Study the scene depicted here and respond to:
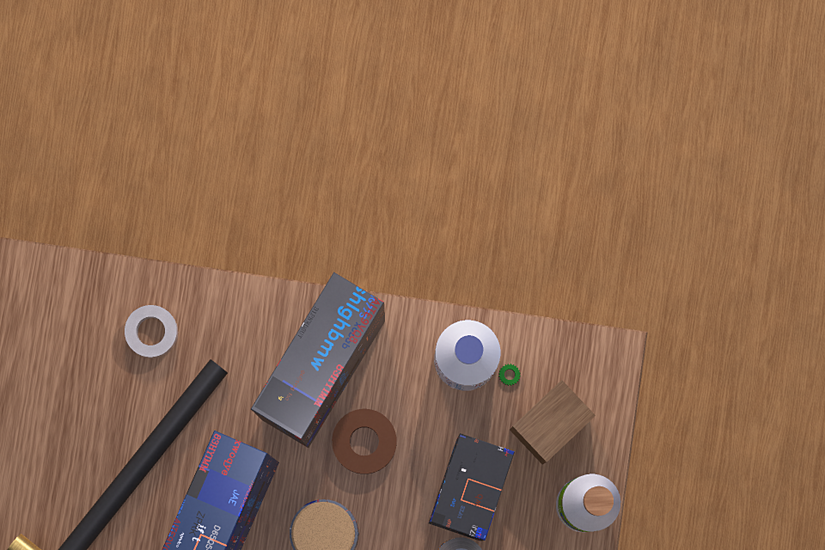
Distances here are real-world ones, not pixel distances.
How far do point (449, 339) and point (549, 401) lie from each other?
5.12 inches

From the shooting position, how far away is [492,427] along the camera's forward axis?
2906mm

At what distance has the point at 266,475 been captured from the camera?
2.777 meters

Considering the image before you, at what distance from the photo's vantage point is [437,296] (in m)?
3.636

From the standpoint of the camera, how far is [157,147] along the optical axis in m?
3.655

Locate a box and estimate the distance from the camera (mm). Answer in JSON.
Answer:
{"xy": [471, 487], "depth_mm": 2729}

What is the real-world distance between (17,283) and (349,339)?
443mm

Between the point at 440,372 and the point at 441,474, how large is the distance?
0.427 ft

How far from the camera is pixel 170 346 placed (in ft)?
9.494

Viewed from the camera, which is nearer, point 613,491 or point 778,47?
point 613,491

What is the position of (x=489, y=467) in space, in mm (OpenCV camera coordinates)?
(80, 201, 2732)

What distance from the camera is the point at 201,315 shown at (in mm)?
2917

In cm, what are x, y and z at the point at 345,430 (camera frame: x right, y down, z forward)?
(-7.3, 17.0, 288.5)

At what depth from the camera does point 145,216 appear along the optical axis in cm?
364.5

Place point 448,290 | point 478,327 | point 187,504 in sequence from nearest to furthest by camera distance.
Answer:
point 187,504 < point 478,327 < point 448,290

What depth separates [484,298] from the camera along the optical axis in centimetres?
363.6

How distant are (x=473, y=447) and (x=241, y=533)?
264mm

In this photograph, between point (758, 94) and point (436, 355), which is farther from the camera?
point (758, 94)

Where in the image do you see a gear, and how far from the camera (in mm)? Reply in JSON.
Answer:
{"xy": [504, 379], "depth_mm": 2903}
